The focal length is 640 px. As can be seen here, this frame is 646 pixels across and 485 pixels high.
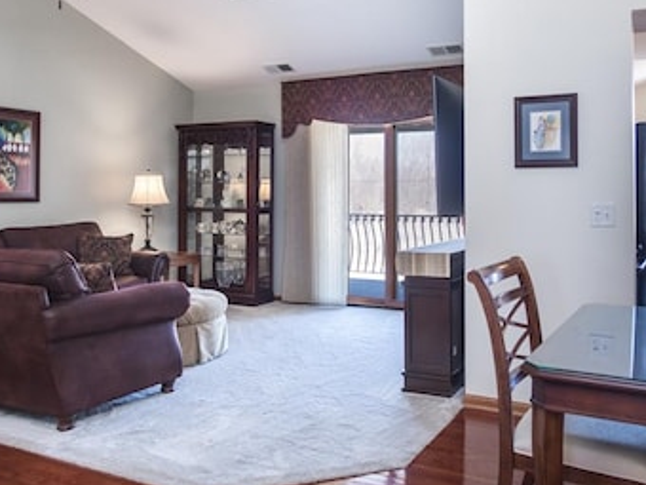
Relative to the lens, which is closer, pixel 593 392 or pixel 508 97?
pixel 593 392

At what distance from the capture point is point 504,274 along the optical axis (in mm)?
2332

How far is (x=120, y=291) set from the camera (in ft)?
12.1

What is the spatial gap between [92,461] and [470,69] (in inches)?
111

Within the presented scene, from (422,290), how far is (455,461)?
3.88 feet

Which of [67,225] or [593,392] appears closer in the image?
[593,392]

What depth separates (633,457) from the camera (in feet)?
6.18

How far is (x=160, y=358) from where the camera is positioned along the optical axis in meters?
4.00

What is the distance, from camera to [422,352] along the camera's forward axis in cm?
398

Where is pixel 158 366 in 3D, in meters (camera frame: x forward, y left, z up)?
(3.99, 0.97, -0.73)

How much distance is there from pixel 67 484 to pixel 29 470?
10.6 inches

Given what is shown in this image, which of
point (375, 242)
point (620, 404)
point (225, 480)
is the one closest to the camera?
point (620, 404)

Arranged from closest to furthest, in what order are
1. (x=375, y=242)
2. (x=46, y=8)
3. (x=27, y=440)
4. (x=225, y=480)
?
1. (x=225, y=480)
2. (x=27, y=440)
3. (x=46, y=8)
4. (x=375, y=242)

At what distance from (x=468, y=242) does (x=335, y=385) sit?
4.25 ft

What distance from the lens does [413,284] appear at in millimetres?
3988

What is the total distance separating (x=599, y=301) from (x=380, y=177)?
390 centimetres

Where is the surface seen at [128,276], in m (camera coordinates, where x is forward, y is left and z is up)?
(5.74, 1.67, -0.28)

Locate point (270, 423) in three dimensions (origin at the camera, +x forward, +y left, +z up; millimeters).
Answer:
(3554, 270, -960)

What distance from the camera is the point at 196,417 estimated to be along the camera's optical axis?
3672 millimetres

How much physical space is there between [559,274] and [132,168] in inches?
196

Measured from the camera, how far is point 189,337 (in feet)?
15.5

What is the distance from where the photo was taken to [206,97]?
25.4ft

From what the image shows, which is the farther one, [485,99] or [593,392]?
[485,99]
